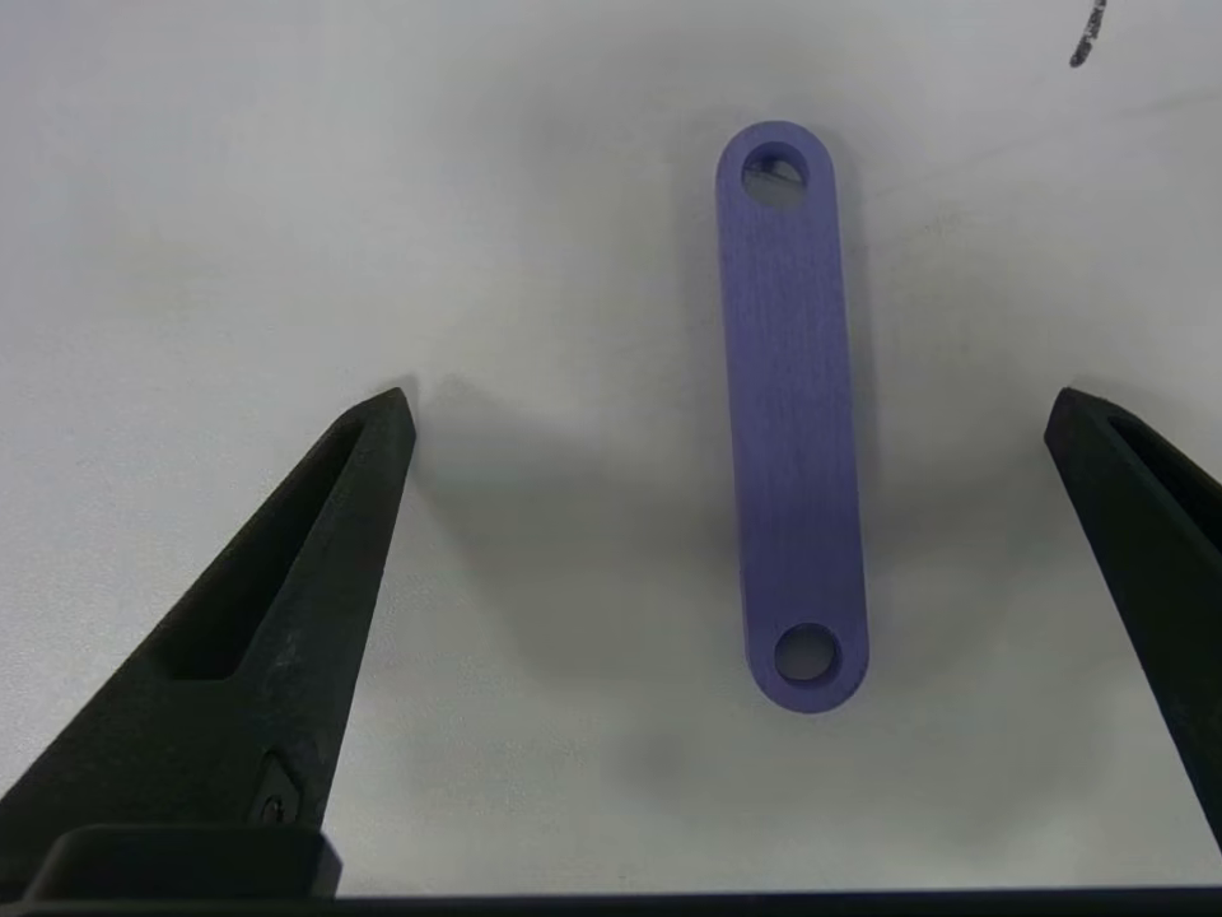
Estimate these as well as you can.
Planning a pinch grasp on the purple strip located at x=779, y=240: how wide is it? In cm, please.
roughly 1.7cm

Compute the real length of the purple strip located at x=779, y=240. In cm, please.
roughly 8.7cm

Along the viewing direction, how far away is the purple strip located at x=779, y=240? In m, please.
roughly 0.122m

